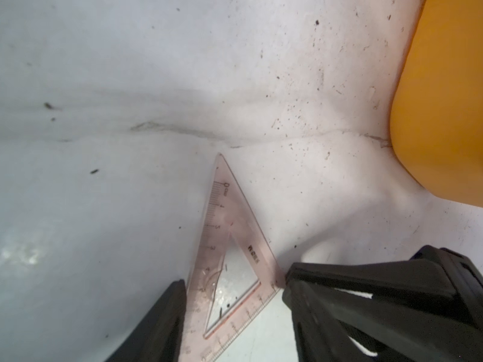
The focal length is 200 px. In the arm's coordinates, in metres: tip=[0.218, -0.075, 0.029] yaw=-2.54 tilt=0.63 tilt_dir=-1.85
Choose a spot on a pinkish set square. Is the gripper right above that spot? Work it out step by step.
Pinkish set square: pixel (238, 232)
Where the gripper would land: (226, 275)
Error right in the picture ≈ 0.007 m
Error up in the picture ≈ 0.022 m
Picture right, in the arm's axes = (cos(yaw), sin(yaw)) = (cos(-2.54), sin(-2.54)) = (-0.824, -0.566)
Picture up, in the arm's axes = (-sin(yaw), cos(yaw)) = (0.566, -0.824)
Move = error right × picture right + error up × picture up = 0.007 × (-0.824, -0.566) + 0.022 × (0.566, -0.824) = (0.007, -0.022) m
New position = tip + move = (0.218, -0.075) + (0.007, -0.022) = (0.225, -0.097) m
Distance to move = √(0.007² + (-0.022)²) = 0.023 m
Lined up (within 0.02 m)? 0.023 ≥ 0.02, so no
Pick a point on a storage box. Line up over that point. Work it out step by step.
Storage box: pixel (445, 109)
Where the gripper would land: (226, 275)
Error right in the picture ≈ 0.141 m
Error up in the picture ≈ 0.089 m
Picture right, in the arm's axes = (cos(yaw), sin(yaw)) = (cos(-2.54), sin(-2.54)) = (-0.824, -0.566)
Picture up, in the arm's axes = (-sin(yaw), cos(yaw)) = (0.566, -0.824)
Move = error right × picture right + error up × picture up = 0.141 × (-0.824, -0.566) + 0.089 × (0.566, -0.824) = (-0.066, -0.153) m
New position = tip + move = (0.218, -0.075) + (-0.066, -0.153) = (0.152, -0.228) m
Distance to move = √((-0.066)² + (-0.153)²) = 0.167 m
Already lined up (within 0.02 m)? 0.167 ≥ 0.02, so no
